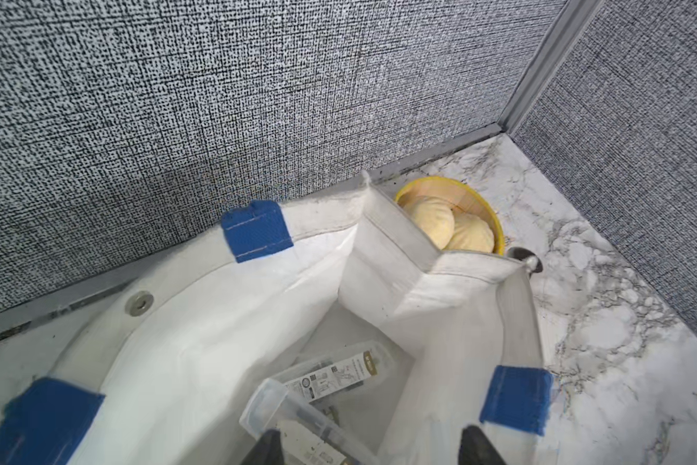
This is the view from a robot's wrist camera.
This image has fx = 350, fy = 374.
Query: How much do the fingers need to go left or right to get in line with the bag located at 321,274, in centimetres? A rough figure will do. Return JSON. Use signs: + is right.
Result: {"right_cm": -4}
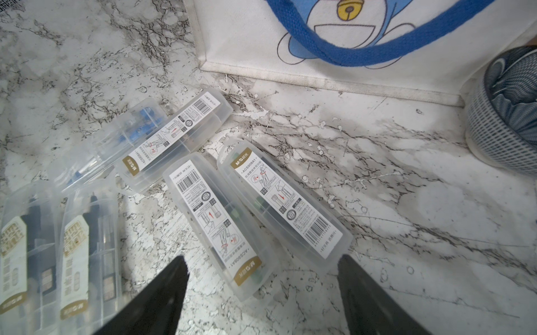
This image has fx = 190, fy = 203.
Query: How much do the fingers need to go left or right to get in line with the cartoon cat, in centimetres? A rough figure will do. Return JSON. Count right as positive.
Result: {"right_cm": 7}
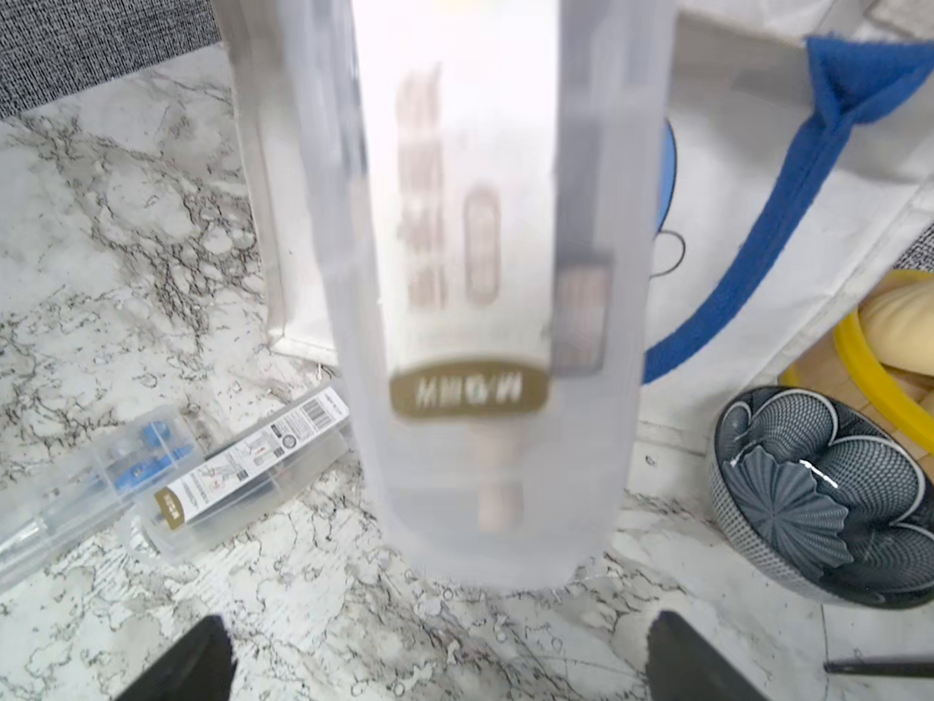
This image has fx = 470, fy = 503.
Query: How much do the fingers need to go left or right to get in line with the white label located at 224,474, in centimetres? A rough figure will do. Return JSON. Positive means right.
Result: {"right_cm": -12}
